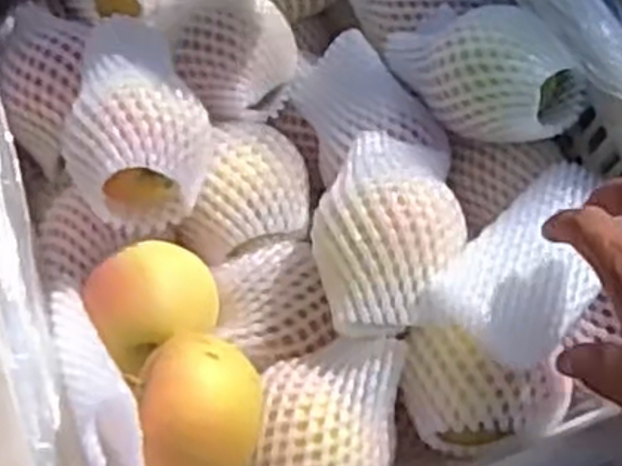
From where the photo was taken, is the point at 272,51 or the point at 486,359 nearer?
the point at 486,359

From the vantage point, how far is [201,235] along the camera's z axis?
0.575m

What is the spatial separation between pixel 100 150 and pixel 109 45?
8.9 centimetres

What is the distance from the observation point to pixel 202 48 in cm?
59.9

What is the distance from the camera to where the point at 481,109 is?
558mm

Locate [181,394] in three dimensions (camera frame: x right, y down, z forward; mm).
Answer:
(-60, 75, 471)

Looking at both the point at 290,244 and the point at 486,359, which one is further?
the point at 290,244

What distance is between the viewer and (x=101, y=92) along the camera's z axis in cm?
52.5

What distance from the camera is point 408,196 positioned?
51.8 cm

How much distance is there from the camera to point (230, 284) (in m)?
0.564

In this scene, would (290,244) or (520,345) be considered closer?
(520,345)

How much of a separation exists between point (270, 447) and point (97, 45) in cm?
25.2

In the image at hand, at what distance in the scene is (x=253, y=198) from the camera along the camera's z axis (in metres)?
0.573

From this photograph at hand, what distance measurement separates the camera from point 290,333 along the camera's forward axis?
551 mm

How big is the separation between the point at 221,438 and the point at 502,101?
23.8cm

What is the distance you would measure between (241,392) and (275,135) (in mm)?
173

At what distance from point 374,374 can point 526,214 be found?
0.118 meters

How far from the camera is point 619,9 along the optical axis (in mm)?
557

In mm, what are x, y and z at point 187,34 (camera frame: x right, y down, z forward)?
(-75, -121, 600)

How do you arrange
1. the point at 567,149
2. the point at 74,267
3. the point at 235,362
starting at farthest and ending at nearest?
the point at 567,149, the point at 74,267, the point at 235,362

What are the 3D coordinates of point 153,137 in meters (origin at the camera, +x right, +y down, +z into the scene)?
(-0.082, -0.050, 0.514)

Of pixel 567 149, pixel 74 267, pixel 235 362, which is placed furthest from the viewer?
pixel 567 149

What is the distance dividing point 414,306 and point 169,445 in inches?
5.51
